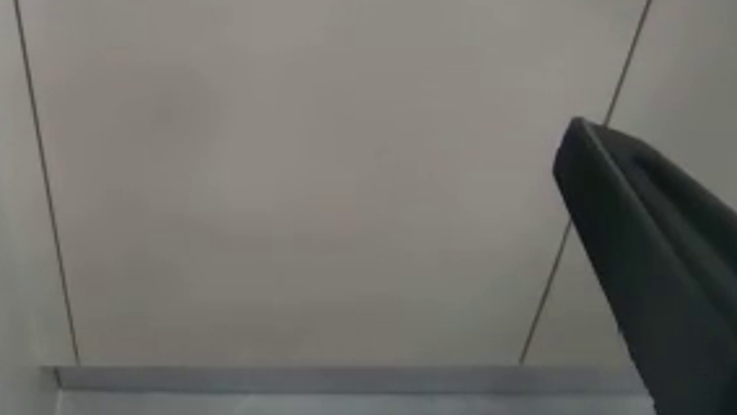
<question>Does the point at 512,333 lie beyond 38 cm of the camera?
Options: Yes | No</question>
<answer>Yes</answer>
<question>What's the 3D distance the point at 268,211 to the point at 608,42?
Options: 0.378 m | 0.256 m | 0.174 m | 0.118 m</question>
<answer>0.256 m</answer>
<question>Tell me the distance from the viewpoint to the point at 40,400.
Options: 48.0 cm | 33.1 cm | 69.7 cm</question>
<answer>69.7 cm</answer>
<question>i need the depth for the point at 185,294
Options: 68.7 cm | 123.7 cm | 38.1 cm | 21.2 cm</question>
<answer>68.7 cm</answer>
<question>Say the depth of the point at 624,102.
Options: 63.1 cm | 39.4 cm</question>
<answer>63.1 cm</answer>
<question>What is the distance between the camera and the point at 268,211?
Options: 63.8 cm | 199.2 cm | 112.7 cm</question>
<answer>63.8 cm</answer>
